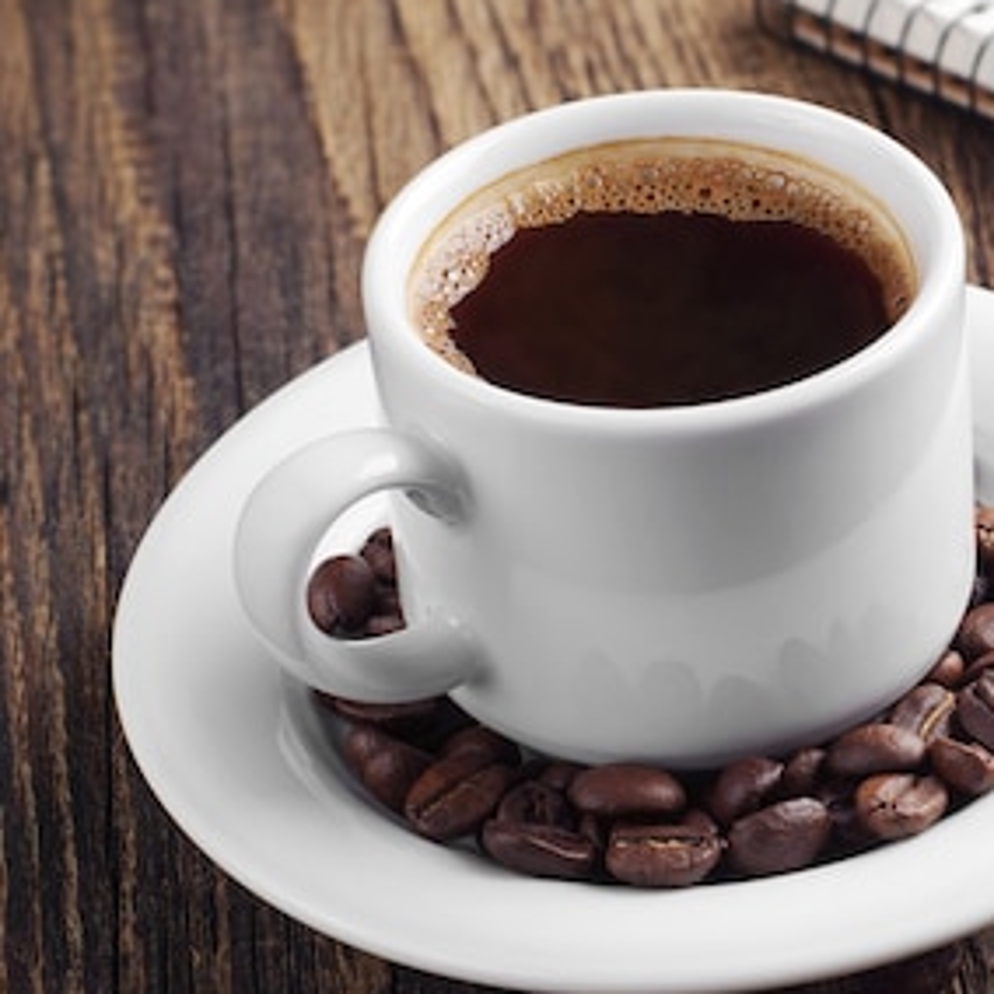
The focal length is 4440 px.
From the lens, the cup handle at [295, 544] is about 472 mm away.
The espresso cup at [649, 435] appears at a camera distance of 454 mm.
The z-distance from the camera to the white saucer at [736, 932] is 446 mm.
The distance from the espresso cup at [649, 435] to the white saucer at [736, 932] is 51 mm.
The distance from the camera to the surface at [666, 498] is 458 mm.
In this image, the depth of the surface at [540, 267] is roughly 496 mm.
